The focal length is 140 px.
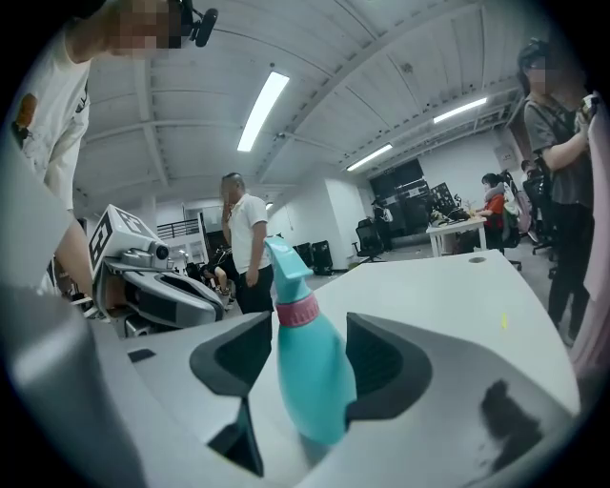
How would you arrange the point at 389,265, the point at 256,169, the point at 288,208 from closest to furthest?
the point at 389,265 < the point at 256,169 < the point at 288,208

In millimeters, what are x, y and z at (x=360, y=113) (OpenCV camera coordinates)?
(920, -2314, 1964)

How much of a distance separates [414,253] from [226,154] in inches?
186.81

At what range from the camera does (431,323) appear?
0.193 metres

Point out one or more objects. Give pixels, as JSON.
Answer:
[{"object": "pink collar", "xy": [297, 312]}, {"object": "spray bottle", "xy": [315, 373]}]

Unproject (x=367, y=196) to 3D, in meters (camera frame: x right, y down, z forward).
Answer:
(1.922, -1.553, 4.433)

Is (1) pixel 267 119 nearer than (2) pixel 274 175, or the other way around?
(1) pixel 267 119

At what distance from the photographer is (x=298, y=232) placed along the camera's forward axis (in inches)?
175.78

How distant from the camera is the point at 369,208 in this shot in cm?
437.4

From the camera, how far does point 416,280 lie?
1.210ft

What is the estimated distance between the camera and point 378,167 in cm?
402.2

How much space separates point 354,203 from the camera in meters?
3.885

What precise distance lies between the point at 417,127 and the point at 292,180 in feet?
11.281

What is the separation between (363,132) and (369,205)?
235.5cm

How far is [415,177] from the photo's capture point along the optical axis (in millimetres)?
3686

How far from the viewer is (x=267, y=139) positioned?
2.195 metres

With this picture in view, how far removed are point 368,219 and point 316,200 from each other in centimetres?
139.8

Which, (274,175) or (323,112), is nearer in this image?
(323,112)
